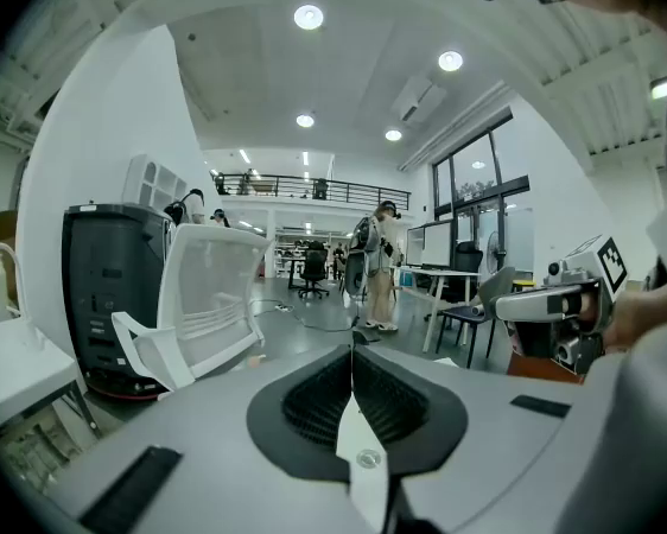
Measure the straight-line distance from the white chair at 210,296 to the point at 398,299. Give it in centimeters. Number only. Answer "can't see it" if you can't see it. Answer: 351
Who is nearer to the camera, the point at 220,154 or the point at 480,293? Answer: point at 480,293
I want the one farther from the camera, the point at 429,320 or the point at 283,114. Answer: point at 283,114
